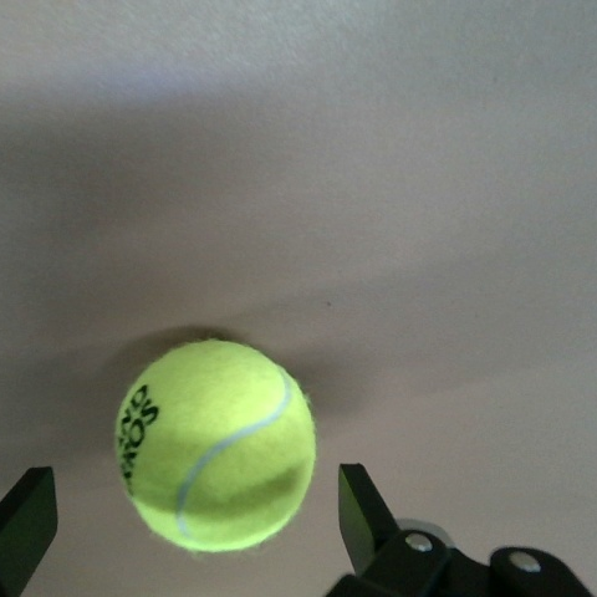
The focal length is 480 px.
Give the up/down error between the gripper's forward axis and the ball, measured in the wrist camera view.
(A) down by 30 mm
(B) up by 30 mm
(B)
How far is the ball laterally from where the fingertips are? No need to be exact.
right by 7 mm
